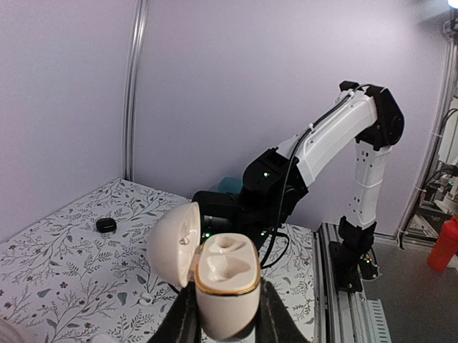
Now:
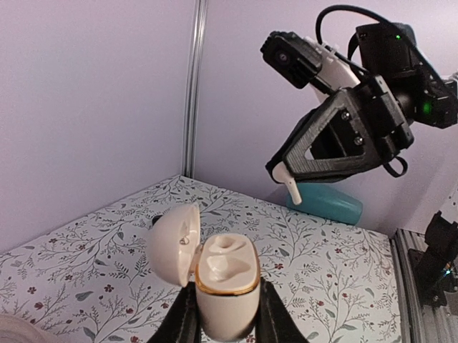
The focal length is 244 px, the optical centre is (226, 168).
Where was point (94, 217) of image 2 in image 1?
[45, 223]
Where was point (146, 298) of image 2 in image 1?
[94, 291]
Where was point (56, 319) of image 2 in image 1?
[24, 314]
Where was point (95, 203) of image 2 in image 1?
[46, 209]
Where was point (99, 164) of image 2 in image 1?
[47, 174]
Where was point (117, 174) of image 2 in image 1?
[64, 182]
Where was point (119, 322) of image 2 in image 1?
[74, 312]
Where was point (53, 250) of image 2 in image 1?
[13, 255]
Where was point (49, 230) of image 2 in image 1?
[7, 238]
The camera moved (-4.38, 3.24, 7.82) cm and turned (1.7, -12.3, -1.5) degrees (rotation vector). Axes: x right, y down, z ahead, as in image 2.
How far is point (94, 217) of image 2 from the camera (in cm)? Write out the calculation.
Match in image 1: (45, 223)
Lens distortion: too large to triangulate
Depth ≈ 52.5 cm
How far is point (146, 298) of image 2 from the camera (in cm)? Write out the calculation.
Match in image 1: (94, 291)
Lens distortion: too large to triangulate
Depth ≈ 33.5 cm
